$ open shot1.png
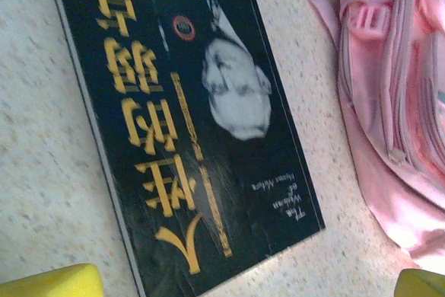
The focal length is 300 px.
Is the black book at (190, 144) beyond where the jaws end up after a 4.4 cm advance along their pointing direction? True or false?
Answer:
true
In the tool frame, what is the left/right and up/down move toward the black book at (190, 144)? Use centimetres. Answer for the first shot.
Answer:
Centering the claw on the black book at (190, 144) means moving it 3.6 cm left and 0.6 cm up.
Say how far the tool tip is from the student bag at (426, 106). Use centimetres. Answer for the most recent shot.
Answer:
The student bag at (426, 106) is located 24.7 cm from the end effector's fingertips.
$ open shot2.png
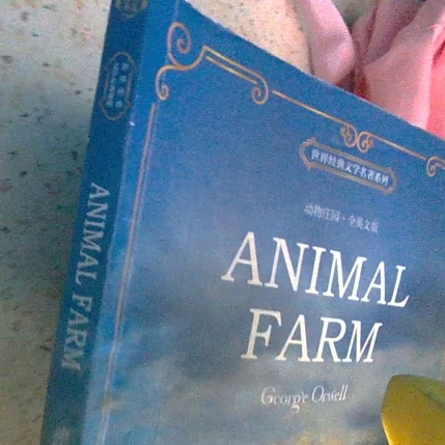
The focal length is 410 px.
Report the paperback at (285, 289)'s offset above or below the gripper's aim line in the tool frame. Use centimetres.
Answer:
Aligning the fingers with the paperback at (285, 289), as seen in the wrist camera, takes a vertical move of 1.7 cm up.
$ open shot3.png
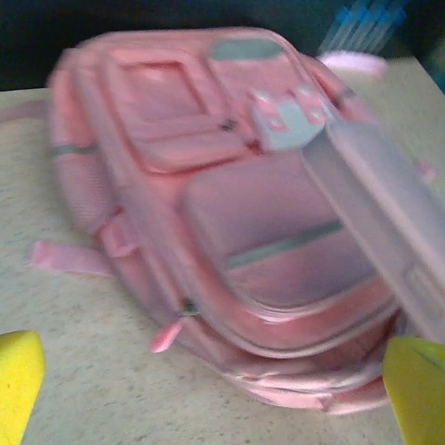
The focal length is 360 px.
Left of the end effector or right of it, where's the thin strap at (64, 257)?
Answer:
With respect to the fingers, the thin strap at (64, 257) is located on the left.
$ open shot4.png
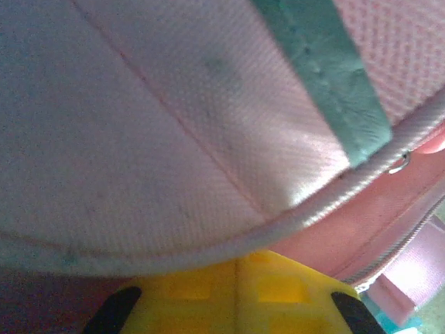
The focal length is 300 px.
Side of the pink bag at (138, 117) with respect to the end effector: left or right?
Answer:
From the hand's current position, the pink bag at (138, 117) is to the left.
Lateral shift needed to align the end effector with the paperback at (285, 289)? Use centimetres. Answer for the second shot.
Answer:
The off-center distance of the paperback at (285, 289) from the gripper centerline is 2.5 cm right.
